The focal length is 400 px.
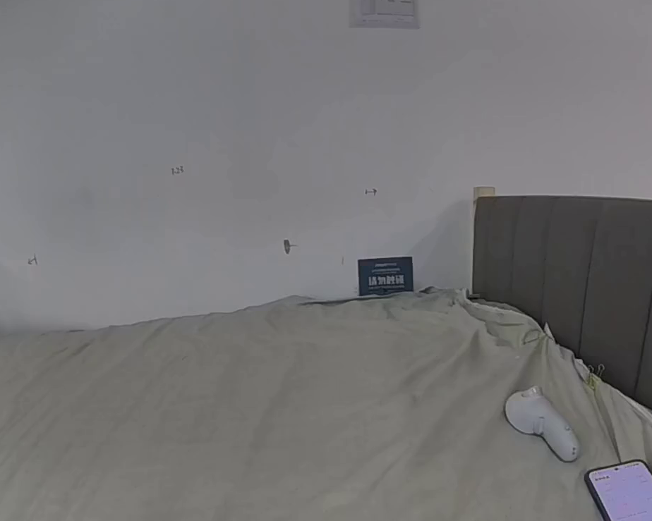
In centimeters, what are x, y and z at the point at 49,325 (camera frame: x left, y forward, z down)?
(106.4, 131.5, 17.8)

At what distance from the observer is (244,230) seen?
4.210ft

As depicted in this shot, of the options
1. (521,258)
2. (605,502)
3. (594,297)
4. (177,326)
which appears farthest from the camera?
(177,326)

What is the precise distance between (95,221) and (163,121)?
39.8cm

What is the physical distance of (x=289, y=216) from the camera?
127.8 cm

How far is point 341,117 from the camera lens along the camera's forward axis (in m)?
1.239

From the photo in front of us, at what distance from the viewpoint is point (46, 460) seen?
46.2cm

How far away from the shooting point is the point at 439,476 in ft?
1.235

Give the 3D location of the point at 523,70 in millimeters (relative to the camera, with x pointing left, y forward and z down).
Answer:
(-634, 1202, -694)

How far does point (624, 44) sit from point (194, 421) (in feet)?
6.048

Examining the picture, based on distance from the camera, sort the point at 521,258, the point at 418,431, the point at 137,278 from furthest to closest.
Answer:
the point at 137,278, the point at 521,258, the point at 418,431

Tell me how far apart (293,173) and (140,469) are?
98.8 centimetres

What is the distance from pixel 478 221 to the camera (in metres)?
1.133

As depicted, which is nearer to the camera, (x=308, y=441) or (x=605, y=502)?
(x=605, y=502)

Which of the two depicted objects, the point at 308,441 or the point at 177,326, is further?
the point at 177,326

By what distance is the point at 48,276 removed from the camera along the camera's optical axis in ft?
4.248

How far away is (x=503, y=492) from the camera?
0.335m

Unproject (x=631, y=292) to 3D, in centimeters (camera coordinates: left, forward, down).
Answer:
(-41.7, 44.5, 2.2)

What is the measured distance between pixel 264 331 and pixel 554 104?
3.974ft

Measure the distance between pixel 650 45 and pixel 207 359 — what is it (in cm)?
193.6

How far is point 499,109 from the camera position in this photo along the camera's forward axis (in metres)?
1.223

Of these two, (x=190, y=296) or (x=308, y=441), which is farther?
(x=190, y=296)

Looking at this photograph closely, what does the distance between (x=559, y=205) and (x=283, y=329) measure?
2.177 ft
